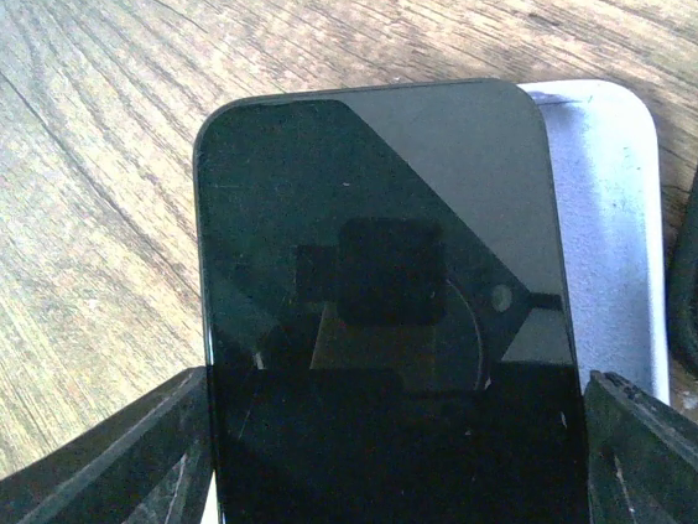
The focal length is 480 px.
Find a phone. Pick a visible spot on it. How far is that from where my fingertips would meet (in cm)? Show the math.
Where the fingertips would meet: at (401, 401), depth ≈ 9.5 cm
Phone: at (389, 326), depth ≈ 9.7 cm
Ahead = object depth - fingertip depth = 9.7 - 9.5 = 0.2 cm
Right of the fingertips ≈ -0.2 cm
Down from the fingertips ≈ -1.4 cm
Total distance = √(ahead² + right² + down²) = √(0.2² + (-0.2)² + (-1.4)²) = 1.4 cm
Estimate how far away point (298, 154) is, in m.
0.10
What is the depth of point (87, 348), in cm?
15.8
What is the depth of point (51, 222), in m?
0.17
